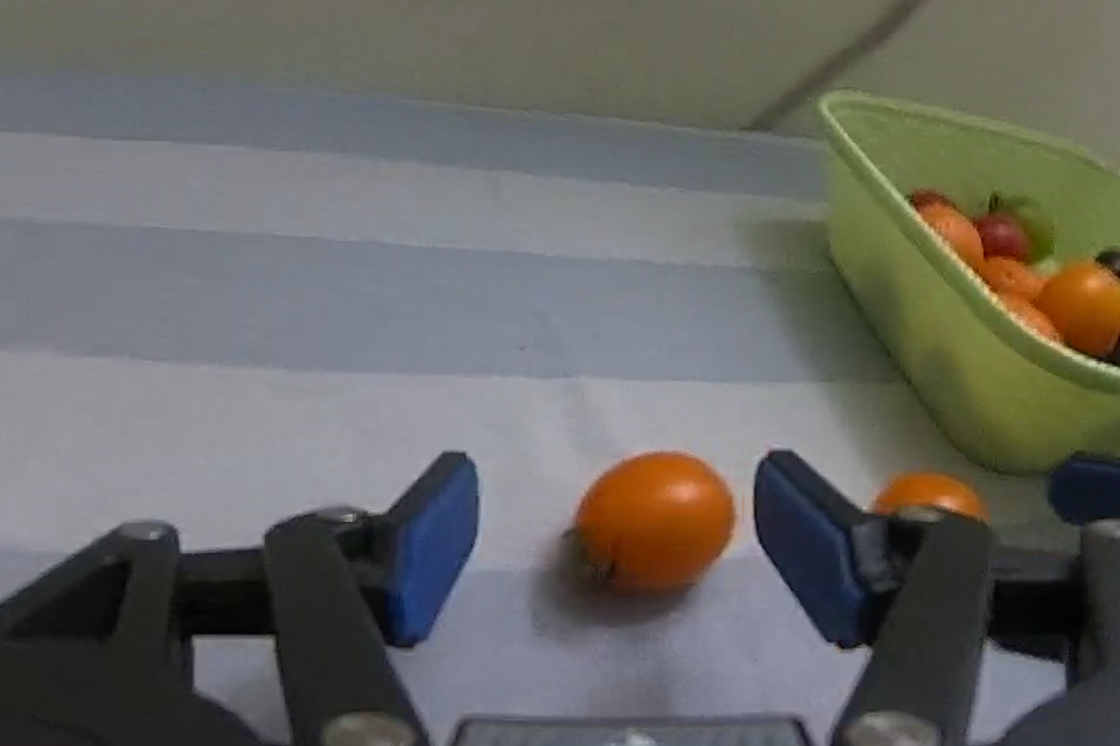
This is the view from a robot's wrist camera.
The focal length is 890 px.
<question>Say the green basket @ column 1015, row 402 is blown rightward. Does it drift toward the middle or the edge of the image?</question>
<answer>the edge</answer>
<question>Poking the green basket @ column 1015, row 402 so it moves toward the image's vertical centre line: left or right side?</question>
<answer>right</answer>
